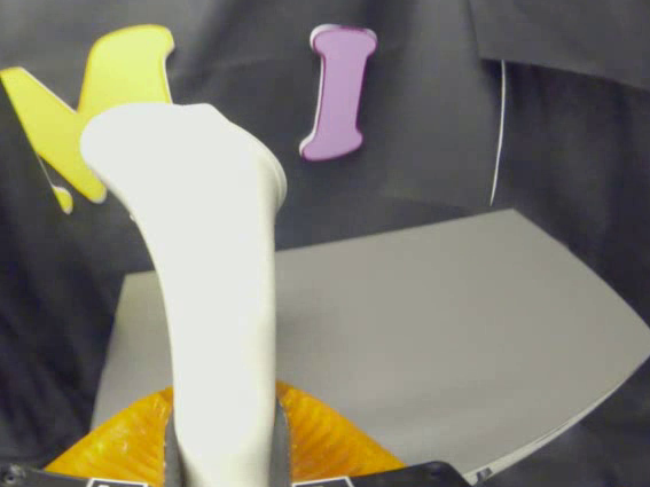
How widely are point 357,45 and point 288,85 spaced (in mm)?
155

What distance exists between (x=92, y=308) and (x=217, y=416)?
209mm

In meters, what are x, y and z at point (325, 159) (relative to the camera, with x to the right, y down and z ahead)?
(0.005, -0.175, 0.668)

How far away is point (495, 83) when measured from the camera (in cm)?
63.8

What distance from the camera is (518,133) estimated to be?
66.4cm

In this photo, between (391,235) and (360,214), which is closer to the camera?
(391,235)

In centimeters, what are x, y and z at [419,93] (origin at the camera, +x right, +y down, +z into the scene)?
(19.5, -31.9, 63.5)

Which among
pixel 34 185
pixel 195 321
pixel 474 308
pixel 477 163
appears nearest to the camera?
pixel 195 321

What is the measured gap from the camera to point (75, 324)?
21.9 centimetres

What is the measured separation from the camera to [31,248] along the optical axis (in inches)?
6.89

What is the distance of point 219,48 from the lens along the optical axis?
1.582 ft

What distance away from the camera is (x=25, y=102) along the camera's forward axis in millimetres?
396

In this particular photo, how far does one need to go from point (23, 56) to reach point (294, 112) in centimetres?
47.5

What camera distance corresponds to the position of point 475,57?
597mm

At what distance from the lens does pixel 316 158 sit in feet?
2.167

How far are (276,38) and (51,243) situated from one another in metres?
0.503

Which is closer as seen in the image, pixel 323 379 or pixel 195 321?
pixel 195 321

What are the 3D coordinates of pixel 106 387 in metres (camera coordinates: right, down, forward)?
(-0.158, 0.129, 0.223)

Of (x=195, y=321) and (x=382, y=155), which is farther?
(x=382, y=155)

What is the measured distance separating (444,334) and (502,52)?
0.581 m

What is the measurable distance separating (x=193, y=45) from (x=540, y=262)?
58.1 centimetres

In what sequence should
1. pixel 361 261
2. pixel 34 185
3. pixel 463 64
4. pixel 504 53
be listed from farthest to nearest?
pixel 463 64, pixel 504 53, pixel 361 261, pixel 34 185

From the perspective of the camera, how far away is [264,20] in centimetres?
47.9
